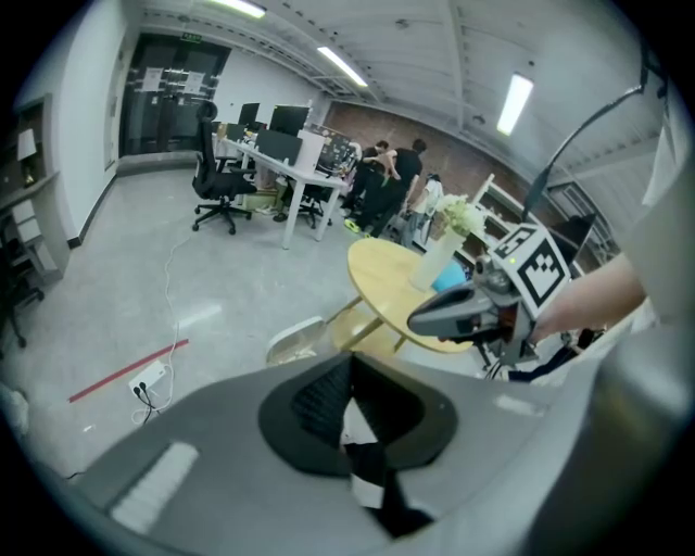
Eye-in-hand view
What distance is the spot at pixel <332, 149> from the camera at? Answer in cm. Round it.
120
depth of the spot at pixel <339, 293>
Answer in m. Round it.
1.42
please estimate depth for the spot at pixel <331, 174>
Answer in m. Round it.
1.47
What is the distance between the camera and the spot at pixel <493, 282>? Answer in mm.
152
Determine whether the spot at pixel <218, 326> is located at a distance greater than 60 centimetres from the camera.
yes
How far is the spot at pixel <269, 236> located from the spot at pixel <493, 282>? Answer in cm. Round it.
181
